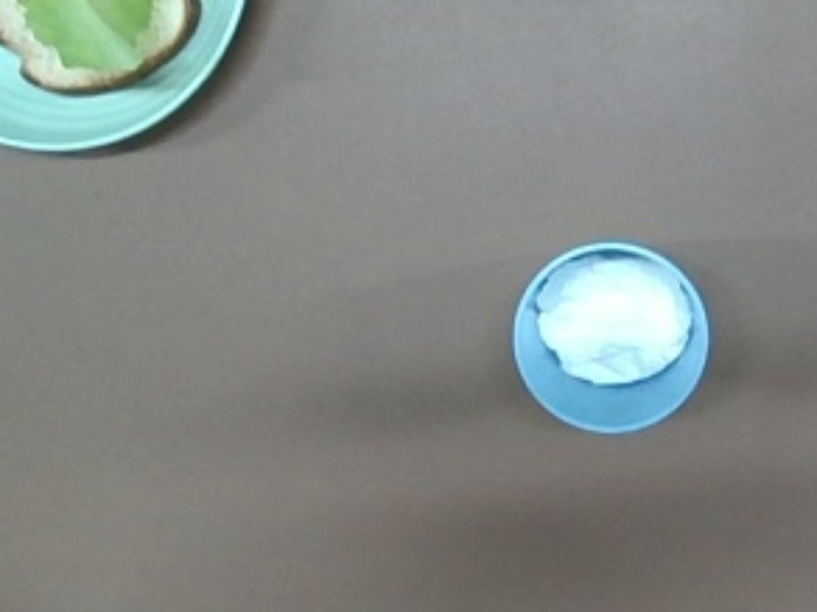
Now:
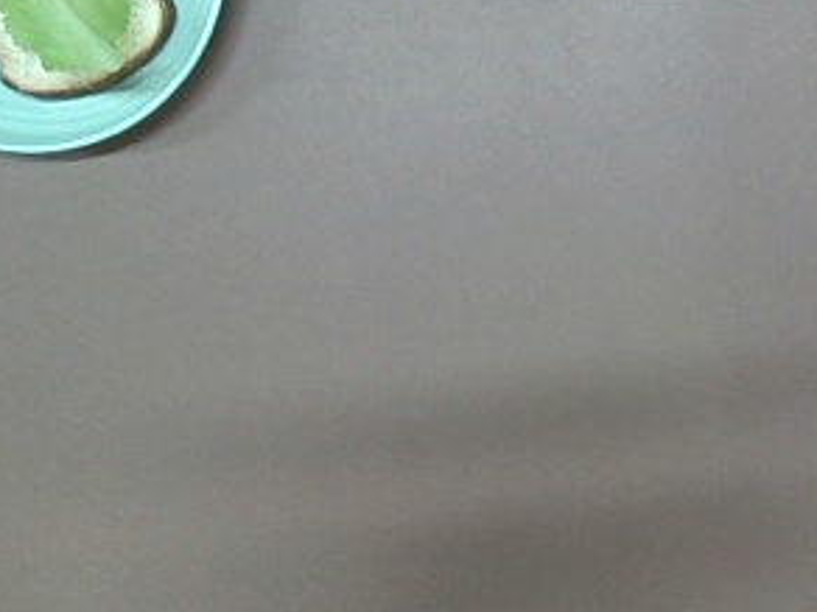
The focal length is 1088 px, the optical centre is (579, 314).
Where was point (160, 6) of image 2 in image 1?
[184, 2]
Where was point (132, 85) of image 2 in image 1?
[155, 82]
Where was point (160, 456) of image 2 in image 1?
[179, 461]
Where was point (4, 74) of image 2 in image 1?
[26, 69]
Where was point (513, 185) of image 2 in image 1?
[543, 192]
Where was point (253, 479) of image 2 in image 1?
[272, 487]
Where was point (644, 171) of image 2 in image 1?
[681, 180]
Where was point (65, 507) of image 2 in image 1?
[83, 509]
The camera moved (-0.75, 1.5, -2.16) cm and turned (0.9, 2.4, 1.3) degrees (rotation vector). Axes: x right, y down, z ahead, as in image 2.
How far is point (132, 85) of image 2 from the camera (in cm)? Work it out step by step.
In image 1: (155, 82)
Lens distortion: small
With the camera's turn undone = (155, 82) rotated by (-0.9, -2.4, -1.3) degrees = (98, 106)
Parallax in x = 98 − 132 = -34 px
Pixels from centre = 98 − 579 = -481 px
Depth = (focal length × move right − pixels from centre × move ahead) / parallax = (1088 × (-0.75) − (-481) × (-2.16)) / (-34) = (-816 − 1038.96) / (-34) = -1854.96 / (-34) = 54.6 cm
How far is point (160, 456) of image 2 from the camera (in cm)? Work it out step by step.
In image 1: (179, 461)
Lens distortion: small
With the camera's turn undone = (179, 461) rotated by (-0.9, -2.4, -1.3) degrees = (129, 491)
Parallax in y = 491 − 456 = 35 px
Pixels from centre = 491 − 314 = 177 px
Depth = (focal length × move down − pixels from centre × move ahead) / parallax = (1088 × 1.5 − 177 × (-2.16)) / 35 = (1632 − (-382.32)) / 35 = 2014.32 / 35 = 57.6 cm
